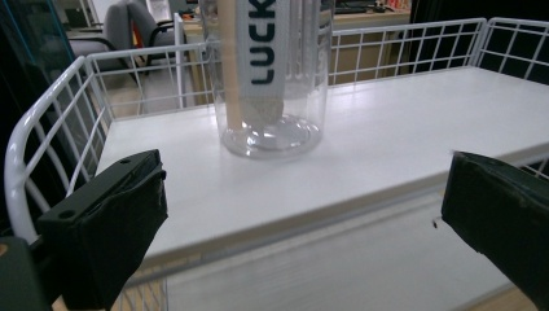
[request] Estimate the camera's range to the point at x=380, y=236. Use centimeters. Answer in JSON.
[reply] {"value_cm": 36.6}
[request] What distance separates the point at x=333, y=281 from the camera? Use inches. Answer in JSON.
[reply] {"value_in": 12.4}
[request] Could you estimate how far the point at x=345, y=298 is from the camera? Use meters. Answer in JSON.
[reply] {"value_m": 0.298}
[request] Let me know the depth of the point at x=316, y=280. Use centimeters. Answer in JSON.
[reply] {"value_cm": 31.6}
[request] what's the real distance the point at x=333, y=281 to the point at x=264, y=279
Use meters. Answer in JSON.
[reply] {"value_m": 0.077}
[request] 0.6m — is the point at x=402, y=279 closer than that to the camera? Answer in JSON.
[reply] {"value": true}
